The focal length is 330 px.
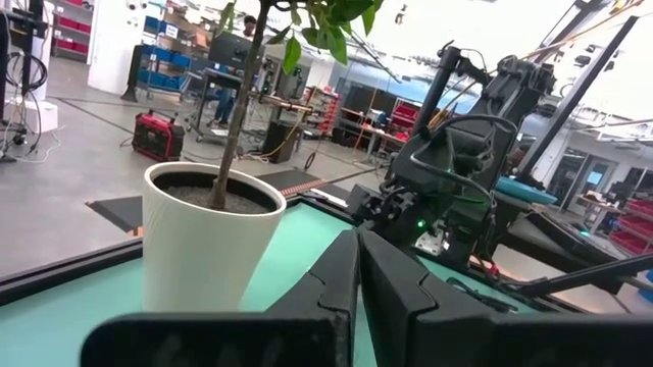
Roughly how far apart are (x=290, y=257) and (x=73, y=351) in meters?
0.318

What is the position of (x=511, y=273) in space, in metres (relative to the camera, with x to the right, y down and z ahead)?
(0.431, 0.205, 0.775)

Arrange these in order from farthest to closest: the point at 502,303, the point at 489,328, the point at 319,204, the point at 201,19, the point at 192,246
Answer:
the point at 201,19 → the point at 319,204 → the point at 502,303 → the point at 192,246 → the point at 489,328

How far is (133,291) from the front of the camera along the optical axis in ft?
1.206

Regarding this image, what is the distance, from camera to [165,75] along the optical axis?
576.8cm

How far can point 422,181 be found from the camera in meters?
0.391

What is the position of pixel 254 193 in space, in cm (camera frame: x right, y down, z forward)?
(-9.3, 0.8, 41.0)

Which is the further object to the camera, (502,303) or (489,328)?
(502,303)

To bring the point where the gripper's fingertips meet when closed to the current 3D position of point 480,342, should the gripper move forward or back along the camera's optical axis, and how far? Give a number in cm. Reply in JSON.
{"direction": "back", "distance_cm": 7.1}

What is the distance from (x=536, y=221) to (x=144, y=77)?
648.1 centimetres

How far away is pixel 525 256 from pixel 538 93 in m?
0.662

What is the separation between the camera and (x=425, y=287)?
67mm

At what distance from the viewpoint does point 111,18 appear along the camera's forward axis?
219.00 inches

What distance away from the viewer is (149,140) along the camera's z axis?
13.835 feet

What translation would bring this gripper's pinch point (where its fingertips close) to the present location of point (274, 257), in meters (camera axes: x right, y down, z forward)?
(-0.099, 0.096, 0.430)

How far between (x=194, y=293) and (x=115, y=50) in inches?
271.34

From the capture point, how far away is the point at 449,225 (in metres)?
0.697

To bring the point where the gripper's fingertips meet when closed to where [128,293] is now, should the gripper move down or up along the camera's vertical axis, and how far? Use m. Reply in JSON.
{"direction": "down", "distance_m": 0.098}

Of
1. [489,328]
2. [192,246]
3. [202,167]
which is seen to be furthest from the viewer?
[202,167]

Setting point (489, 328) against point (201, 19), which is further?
point (201, 19)

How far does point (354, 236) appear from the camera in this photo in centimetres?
9.9

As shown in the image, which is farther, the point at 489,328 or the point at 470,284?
the point at 470,284

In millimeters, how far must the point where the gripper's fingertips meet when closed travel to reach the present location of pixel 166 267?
264

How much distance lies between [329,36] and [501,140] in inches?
17.15

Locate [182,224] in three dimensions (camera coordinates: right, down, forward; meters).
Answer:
(-0.131, 0.034, 0.293)

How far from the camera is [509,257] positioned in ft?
3.049

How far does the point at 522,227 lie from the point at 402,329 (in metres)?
1.242
